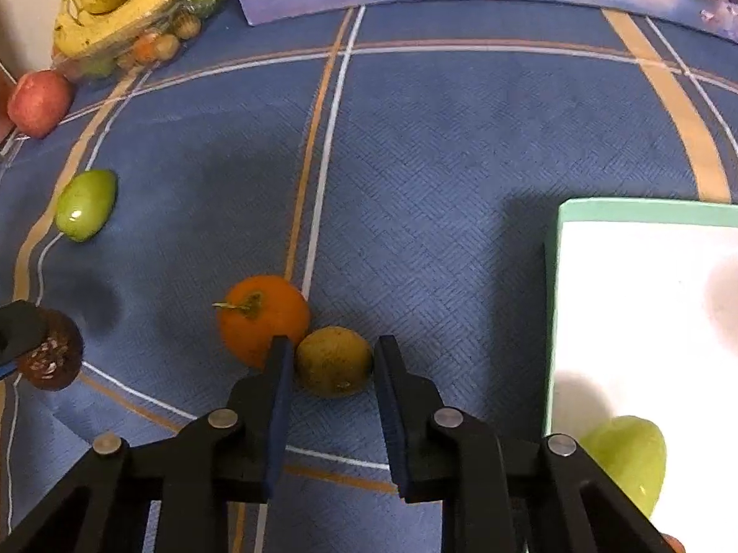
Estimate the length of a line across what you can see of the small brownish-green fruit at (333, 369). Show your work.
Actual size: about 2.5 cm
Edges: (333, 326), (333, 398)
Size in the image = 398 - 326 = 72 px
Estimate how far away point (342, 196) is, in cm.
17.3
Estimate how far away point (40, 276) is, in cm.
22.0
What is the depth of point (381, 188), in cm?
16.9
